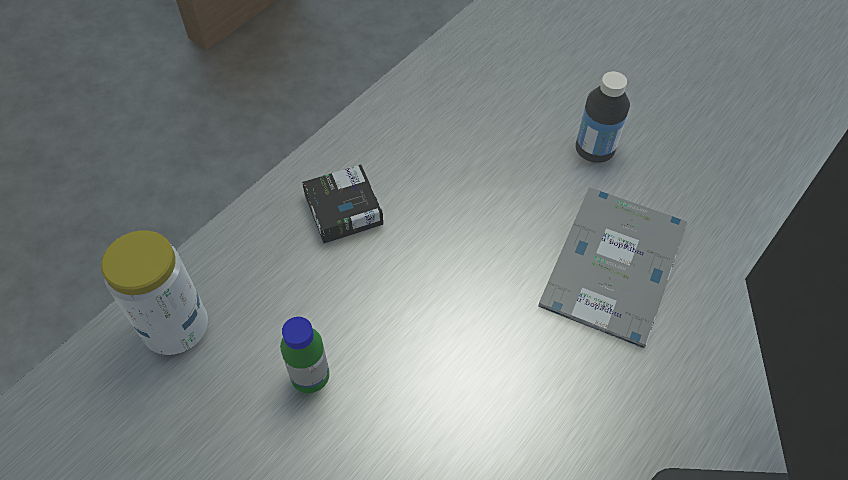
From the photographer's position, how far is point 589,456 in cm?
79.8

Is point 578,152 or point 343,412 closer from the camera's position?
point 343,412

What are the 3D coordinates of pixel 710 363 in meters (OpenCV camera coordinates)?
(0.320, 0.138, 0.857)

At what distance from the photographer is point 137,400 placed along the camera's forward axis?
830 millimetres

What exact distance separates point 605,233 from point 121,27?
183.2 centimetres

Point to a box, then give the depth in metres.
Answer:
[343, 203], 0.942 metres

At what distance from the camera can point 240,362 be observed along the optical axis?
85.5 centimetres

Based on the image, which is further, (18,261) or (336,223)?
(18,261)

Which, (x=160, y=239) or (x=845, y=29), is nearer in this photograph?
(x=160, y=239)

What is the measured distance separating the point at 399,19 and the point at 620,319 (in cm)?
162.0

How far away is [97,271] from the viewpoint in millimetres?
1790

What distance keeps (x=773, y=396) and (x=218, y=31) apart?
191.1 cm

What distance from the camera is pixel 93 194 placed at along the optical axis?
1.92 m

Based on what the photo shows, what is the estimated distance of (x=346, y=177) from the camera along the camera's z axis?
37.99 inches

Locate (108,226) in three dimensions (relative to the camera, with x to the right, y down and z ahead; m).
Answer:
(-0.766, -0.033, 1.861)

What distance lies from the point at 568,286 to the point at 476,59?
402mm

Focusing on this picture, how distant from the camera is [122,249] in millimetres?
763

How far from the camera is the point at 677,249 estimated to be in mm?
932
